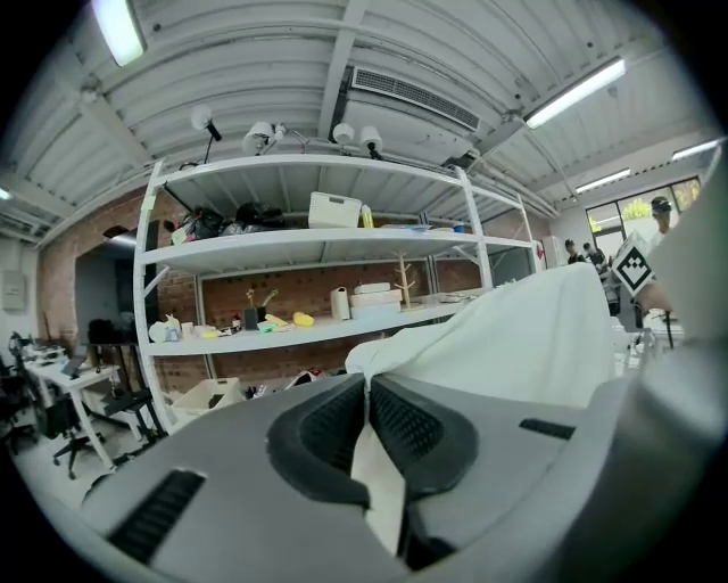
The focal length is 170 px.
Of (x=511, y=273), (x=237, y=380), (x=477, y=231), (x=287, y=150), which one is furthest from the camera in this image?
(x=511, y=273)

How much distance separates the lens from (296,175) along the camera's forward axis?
2.697ft

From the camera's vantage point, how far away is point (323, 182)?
0.925 m

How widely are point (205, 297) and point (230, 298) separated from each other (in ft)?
0.690

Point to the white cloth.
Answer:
(375, 466)

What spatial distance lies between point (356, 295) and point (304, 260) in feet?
1.807

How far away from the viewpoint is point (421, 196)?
1.201 meters

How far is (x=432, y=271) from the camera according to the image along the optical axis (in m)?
1.542

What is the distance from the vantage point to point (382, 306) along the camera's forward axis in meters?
0.820

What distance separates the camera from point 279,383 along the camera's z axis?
1074 mm

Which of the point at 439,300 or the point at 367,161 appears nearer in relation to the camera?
the point at 367,161

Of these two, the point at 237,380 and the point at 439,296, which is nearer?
the point at 237,380

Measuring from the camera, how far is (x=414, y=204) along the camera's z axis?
52.55 inches

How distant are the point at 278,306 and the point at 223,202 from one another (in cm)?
82.9

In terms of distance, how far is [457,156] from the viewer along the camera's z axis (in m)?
1.460

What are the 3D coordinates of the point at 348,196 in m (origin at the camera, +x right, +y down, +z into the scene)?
(-0.101, -0.668, 1.120)

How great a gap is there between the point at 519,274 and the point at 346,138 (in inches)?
81.39

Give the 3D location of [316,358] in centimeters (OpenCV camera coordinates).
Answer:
(-36.0, 52.5, 126.4)
